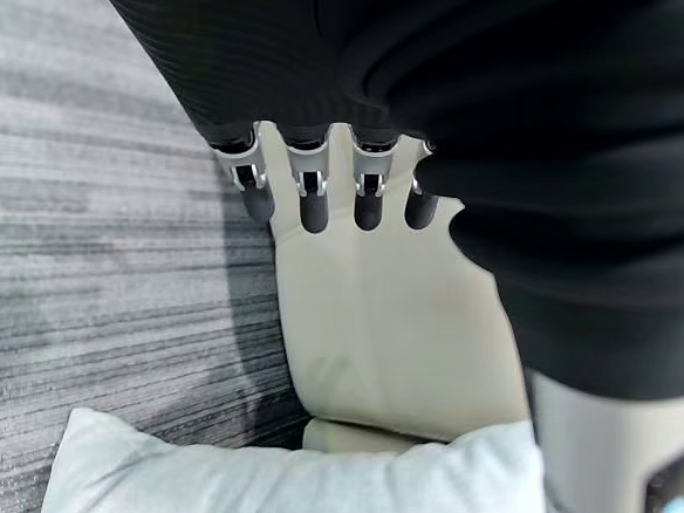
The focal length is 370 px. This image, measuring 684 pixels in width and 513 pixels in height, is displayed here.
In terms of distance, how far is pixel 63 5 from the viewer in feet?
1.644

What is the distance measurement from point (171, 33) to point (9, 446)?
0.447 metres

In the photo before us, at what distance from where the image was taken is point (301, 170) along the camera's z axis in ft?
0.533

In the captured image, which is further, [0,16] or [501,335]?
[0,16]

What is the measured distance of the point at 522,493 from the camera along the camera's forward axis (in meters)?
0.214

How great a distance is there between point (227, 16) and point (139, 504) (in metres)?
0.354

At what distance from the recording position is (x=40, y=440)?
14.07 inches

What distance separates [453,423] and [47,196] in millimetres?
486

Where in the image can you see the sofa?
(376,323)

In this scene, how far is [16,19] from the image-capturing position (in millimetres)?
464

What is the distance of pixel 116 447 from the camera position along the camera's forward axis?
1.125 feet

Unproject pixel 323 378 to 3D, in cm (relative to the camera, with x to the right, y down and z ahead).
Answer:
(-2.1, 14.4, 42.0)

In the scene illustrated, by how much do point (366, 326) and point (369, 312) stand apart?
0.016 meters

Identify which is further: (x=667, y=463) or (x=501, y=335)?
(x=501, y=335)

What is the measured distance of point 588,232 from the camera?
53 millimetres

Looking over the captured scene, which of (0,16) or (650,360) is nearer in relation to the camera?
(650,360)

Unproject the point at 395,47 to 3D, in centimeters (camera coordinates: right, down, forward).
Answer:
(0.9, -3.3, 6.1)

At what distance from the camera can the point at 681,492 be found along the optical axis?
59mm

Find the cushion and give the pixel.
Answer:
(271, 485)
